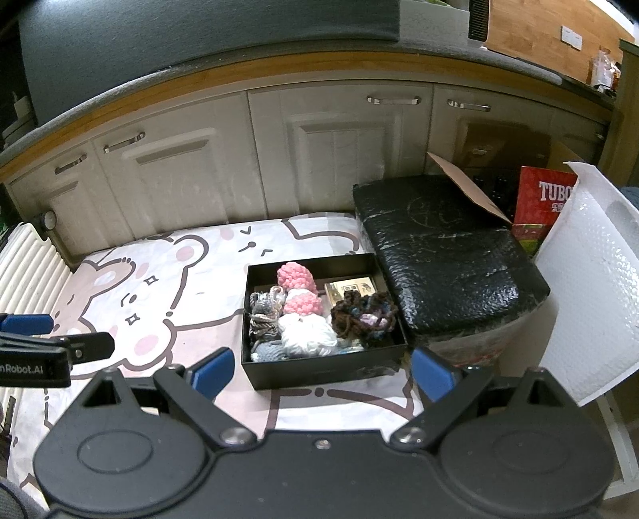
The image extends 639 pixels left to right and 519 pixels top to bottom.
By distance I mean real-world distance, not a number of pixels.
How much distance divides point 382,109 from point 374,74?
7.6 centimetres

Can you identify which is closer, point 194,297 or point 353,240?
point 194,297

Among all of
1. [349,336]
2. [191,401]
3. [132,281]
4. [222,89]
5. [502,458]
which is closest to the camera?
[502,458]

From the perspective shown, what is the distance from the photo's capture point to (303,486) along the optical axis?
42 millimetres

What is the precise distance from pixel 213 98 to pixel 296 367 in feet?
1.53

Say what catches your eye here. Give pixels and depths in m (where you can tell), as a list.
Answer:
- bear-print mat (159,279): 0.528 m
- black wrapped cushion (447,247): 0.425 m
- small tan card (348,285)
- red carton (543,199): 0.425 m
- white yarn ball (307,335): 0.340 m
- black open box (319,369): 0.341 m

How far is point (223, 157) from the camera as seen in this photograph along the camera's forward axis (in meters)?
0.53

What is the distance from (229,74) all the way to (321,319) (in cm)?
41.4

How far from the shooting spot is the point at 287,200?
2.039 ft

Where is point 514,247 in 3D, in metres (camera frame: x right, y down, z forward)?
(0.309, -0.047, 0.410)

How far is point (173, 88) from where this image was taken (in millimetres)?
380

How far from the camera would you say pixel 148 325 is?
0.45 m

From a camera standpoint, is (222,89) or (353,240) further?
(353,240)

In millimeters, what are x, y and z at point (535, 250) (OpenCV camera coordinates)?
(420, -52, 482)

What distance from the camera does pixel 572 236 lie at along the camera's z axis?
35.3 centimetres

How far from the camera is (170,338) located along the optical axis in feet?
1.40

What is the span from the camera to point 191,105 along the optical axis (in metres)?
0.43

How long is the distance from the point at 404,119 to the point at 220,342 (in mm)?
520
